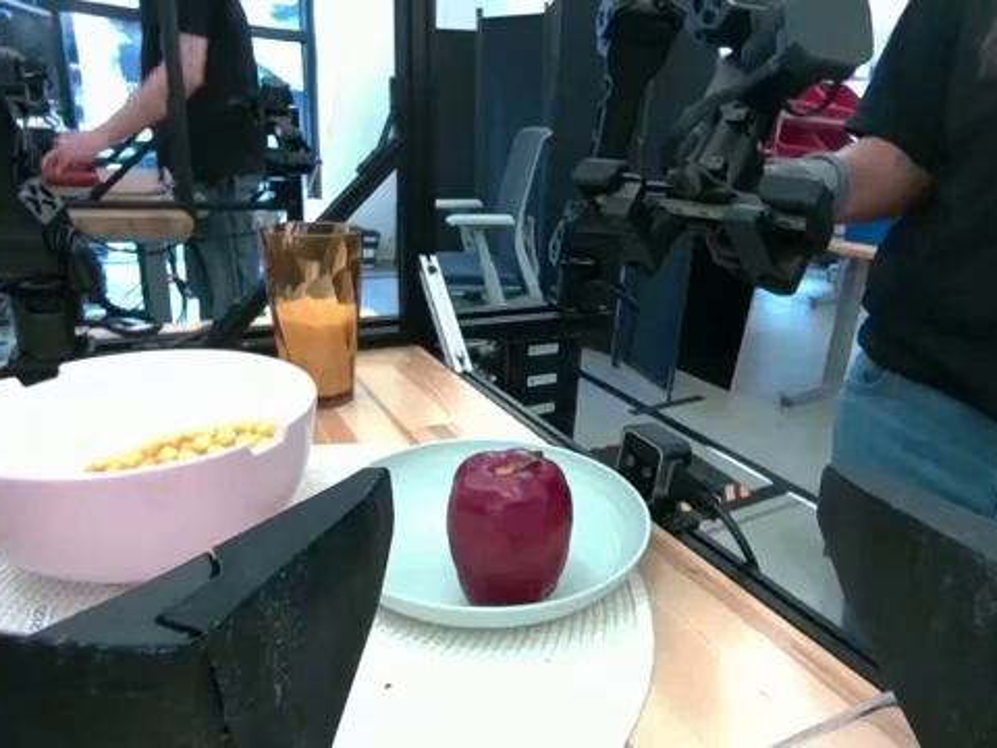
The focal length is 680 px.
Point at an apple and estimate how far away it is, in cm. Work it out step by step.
Pixel: (509, 499)
Endpoints: (504, 452), (516, 604)
Apparent size = √((516 - 504)² + (604 - 452)²) = 152 px
Actual size ≈ 7.8 cm
Depth = focal length × actual size / apparent size = 680 × 7.8 / 152 = 34.9 cm
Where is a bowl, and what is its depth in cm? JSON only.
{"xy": [109, 528], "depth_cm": 31.1}
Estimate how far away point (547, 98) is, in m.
3.511
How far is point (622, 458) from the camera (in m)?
0.484
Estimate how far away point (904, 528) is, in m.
0.085
